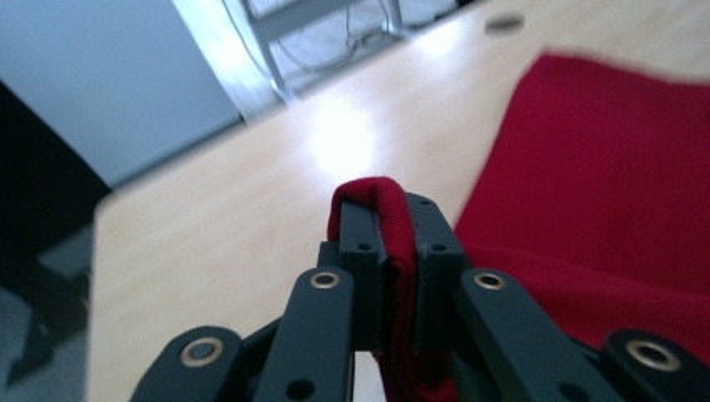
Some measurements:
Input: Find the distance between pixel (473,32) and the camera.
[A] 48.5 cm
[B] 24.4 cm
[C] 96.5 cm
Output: B
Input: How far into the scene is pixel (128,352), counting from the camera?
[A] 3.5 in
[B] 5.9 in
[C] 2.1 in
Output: B
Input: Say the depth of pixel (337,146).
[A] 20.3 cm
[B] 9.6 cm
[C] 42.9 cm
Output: A
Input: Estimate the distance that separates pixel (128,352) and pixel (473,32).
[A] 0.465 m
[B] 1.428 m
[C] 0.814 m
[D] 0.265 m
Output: D
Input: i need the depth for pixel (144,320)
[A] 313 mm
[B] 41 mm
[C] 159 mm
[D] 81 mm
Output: C
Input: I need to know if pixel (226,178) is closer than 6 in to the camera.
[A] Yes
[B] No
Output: B
